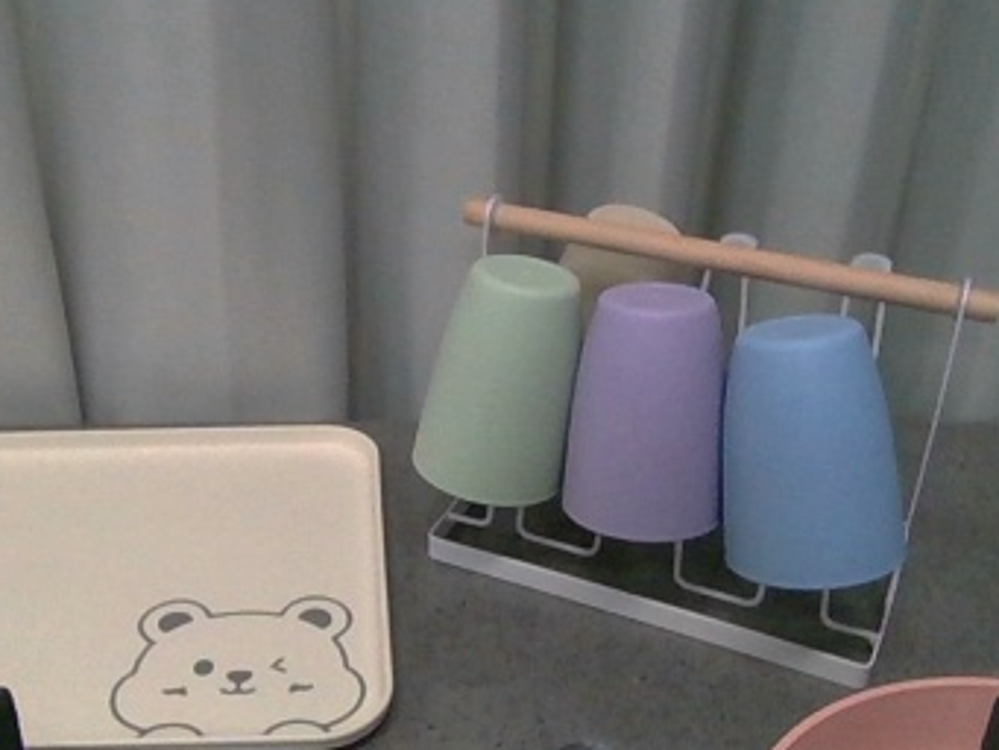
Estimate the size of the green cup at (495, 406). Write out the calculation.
Physical size ~ 12.3 cm
Edges: (482, 501), (516, 255)
Size in the image = sqrt((516 - 482)**2 + (501 - 255)**2) = 248 px
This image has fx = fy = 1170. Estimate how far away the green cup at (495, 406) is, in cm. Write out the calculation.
Depth = focal length * physical size / size in the image = 1170 * 12.3 / 248 = 58.0 cm
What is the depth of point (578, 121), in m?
0.702
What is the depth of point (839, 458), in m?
0.499
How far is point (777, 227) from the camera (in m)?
0.723
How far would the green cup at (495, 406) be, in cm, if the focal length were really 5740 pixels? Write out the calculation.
Depth = focal length * physical size / size in the image = 5740 * 12.3 / 248 = 284.7 cm
